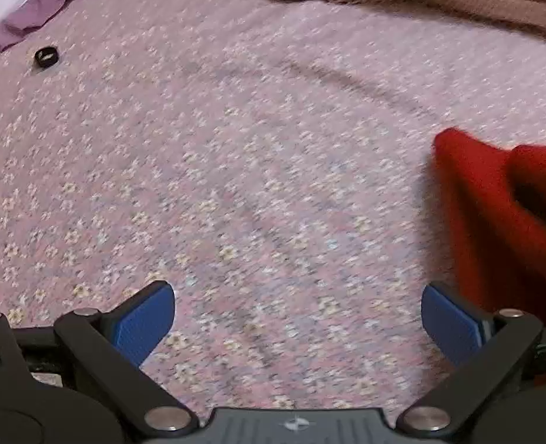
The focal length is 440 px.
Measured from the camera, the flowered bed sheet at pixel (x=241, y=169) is 33.6 centimeters away.
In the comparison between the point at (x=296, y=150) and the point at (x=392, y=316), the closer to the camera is the point at (x=392, y=316).
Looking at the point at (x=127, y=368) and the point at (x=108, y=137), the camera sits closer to the point at (x=127, y=368).
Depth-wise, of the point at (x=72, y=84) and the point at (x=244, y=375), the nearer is the point at (x=244, y=375).
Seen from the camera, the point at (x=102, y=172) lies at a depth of 32.9 centimeters.
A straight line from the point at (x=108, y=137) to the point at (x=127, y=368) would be 31.7 centimeters long.
